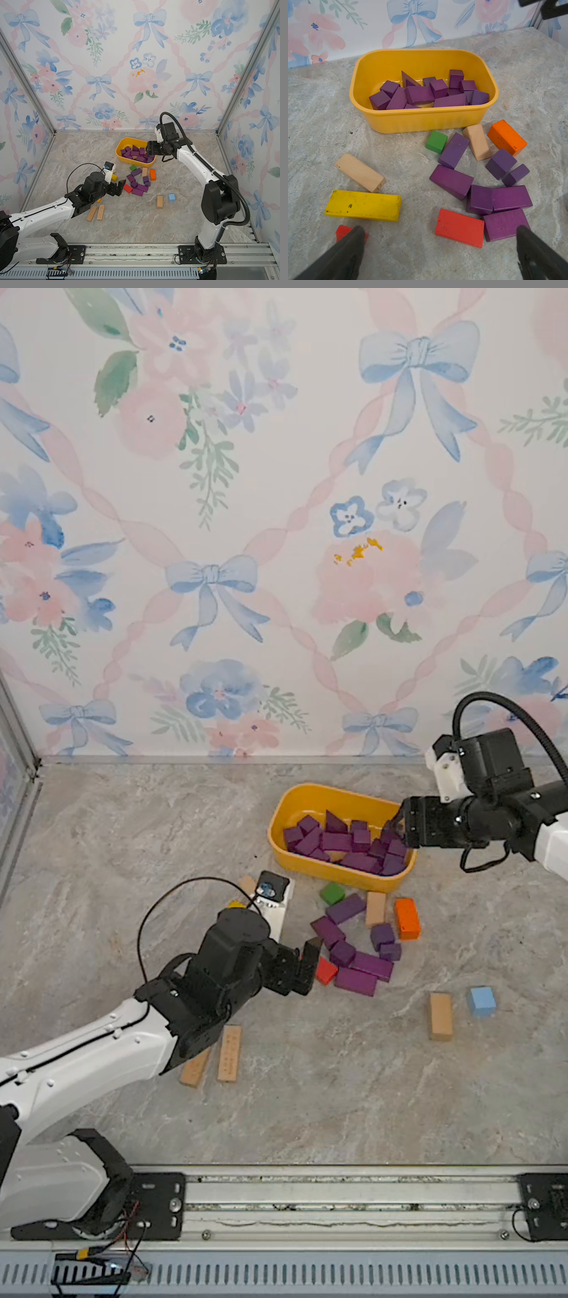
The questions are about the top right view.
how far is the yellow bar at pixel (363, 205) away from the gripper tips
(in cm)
My estimate: 15.1 centimetres.
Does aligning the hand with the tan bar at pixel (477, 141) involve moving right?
yes
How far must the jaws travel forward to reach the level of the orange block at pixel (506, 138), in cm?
Roughly 17.6 centimetres ahead of the tips.
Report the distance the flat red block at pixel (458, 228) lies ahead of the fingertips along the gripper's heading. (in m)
0.070 metres more.
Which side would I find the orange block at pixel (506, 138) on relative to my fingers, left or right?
Confirmed: right.
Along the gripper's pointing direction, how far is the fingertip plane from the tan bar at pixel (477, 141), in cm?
18.3 centimetres forward.
